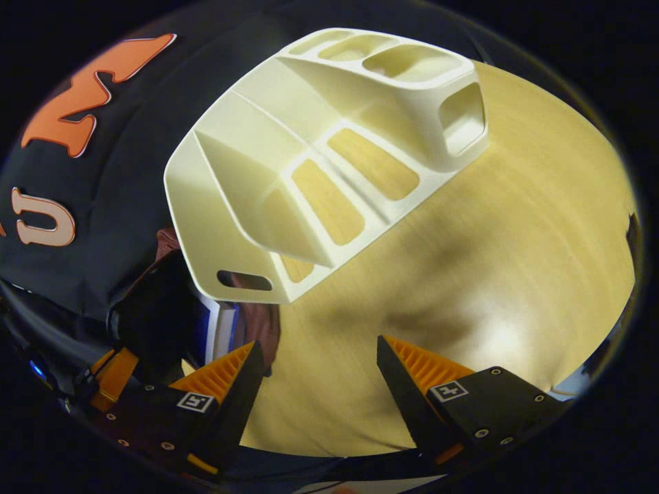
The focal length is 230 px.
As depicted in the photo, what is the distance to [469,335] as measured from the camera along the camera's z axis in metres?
0.146

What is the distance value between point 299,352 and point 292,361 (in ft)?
0.063

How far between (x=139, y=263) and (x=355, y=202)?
543 millimetres

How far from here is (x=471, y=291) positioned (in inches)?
6.17

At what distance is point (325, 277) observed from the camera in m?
0.233

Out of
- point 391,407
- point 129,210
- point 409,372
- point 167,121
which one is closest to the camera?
point 409,372

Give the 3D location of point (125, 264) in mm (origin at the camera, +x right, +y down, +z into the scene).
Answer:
(-496, 44, 376)

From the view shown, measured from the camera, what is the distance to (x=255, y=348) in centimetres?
12.4

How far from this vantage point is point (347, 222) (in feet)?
0.755

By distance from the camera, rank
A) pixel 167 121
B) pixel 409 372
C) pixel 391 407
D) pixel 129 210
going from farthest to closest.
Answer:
1. pixel 129 210
2. pixel 167 121
3. pixel 391 407
4. pixel 409 372

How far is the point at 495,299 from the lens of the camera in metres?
0.142

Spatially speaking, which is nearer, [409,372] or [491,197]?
[409,372]

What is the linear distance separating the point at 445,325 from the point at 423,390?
111mm

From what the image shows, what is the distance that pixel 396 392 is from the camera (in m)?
0.088

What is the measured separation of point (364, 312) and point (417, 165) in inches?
6.72

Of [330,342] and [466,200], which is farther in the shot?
[330,342]

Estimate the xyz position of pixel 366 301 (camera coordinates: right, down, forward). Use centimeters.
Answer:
(3.6, 5.8, 20.5)

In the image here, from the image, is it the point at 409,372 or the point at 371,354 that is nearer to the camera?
the point at 409,372

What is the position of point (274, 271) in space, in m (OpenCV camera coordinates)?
(-0.064, 0.033, 0.259)

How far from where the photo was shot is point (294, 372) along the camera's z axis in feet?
0.740

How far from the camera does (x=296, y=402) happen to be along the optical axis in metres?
0.214

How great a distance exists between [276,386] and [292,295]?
148mm
